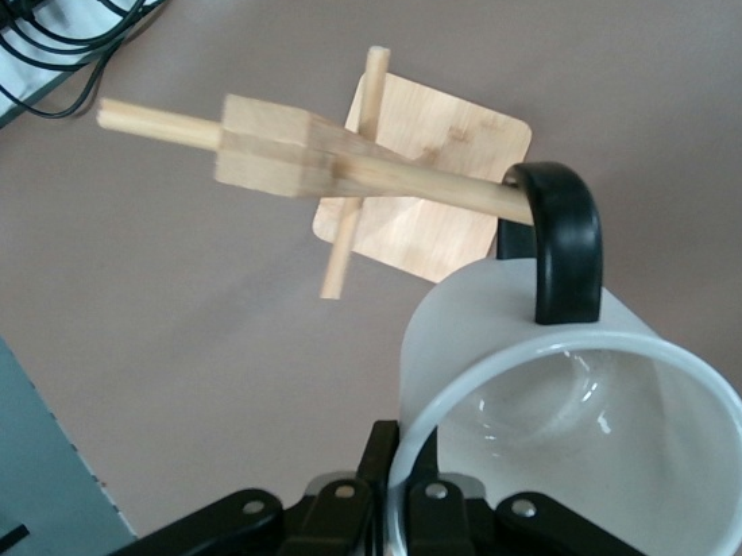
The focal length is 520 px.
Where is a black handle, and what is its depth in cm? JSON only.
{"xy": [564, 246], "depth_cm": 12.5}
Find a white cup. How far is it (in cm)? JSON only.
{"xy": [582, 401], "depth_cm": 21.4}
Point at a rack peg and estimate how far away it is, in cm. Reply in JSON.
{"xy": [432, 189], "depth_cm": 16.9}
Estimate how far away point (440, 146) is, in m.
0.47
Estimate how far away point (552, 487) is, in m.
0.20
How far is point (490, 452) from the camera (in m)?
0.21
